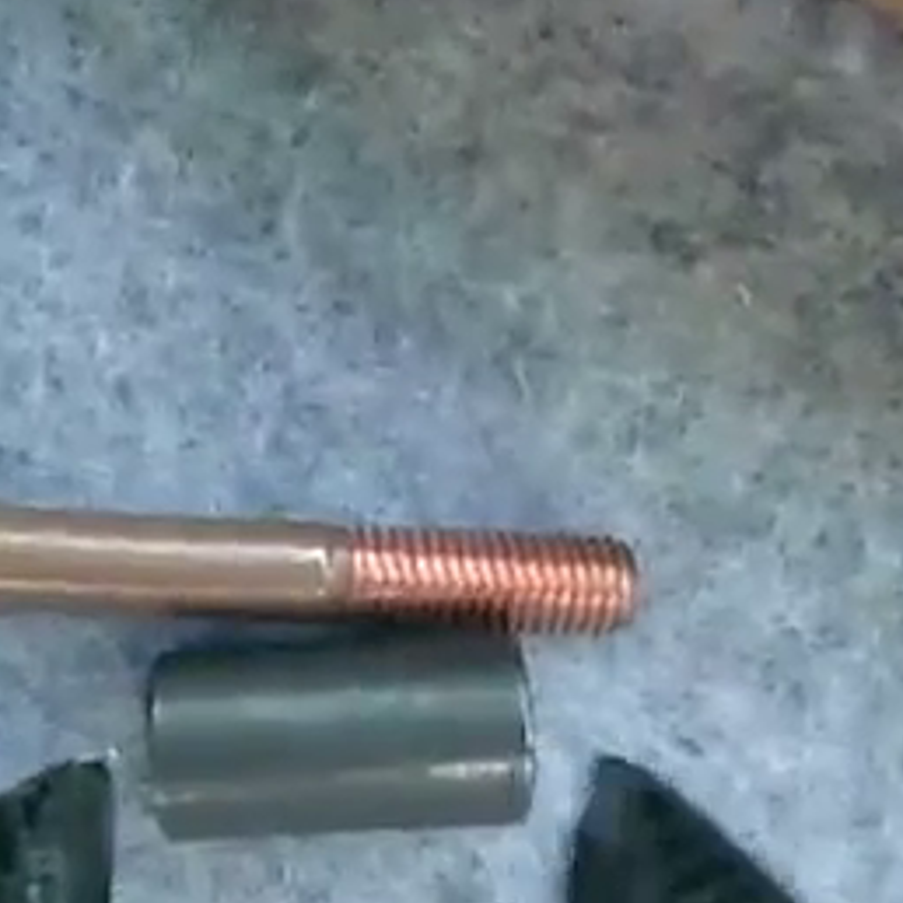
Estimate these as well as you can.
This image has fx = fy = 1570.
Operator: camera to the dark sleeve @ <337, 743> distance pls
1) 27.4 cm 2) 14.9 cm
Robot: 2)
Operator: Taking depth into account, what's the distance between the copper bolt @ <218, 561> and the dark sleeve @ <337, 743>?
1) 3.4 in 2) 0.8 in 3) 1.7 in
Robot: 2)
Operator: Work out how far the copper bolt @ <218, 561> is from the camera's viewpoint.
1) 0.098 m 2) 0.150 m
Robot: 2)
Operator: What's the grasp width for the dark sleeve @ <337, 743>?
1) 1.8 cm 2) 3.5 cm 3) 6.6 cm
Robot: 1)
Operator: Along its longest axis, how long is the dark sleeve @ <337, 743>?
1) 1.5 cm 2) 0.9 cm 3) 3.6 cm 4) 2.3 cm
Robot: 3)
